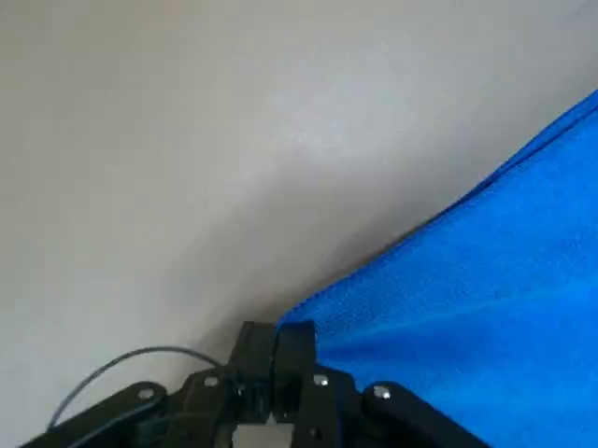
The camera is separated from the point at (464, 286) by 197 millimetres.
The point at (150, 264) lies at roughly 237 millimetres from the camera.
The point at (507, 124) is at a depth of 209 millimetres.
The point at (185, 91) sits 223 millimetres from the camera.
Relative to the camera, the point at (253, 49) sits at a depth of 217 millimetres.
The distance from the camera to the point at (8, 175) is 239 millimetres.
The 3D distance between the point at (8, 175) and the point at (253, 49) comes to 183 millimetres.
